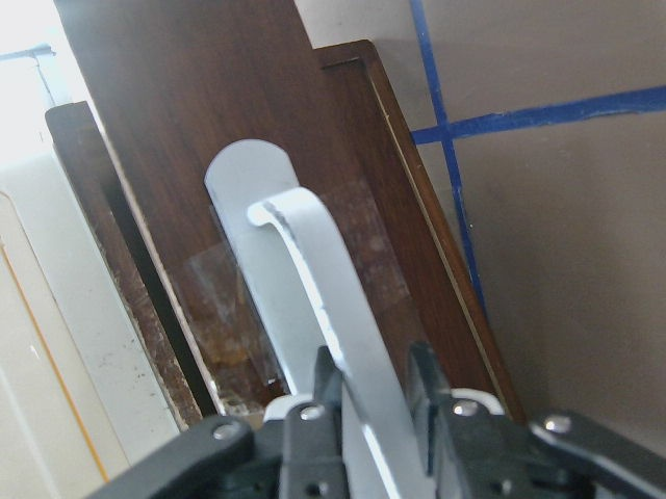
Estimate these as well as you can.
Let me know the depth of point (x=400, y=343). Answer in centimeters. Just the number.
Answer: 18.8
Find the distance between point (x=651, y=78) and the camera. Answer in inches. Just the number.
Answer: 7.6
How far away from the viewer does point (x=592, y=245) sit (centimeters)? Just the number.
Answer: 24.8
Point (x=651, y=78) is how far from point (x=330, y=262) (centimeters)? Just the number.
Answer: 15.9
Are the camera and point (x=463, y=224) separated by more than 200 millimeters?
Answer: Yep
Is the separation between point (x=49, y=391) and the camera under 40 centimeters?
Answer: Yep
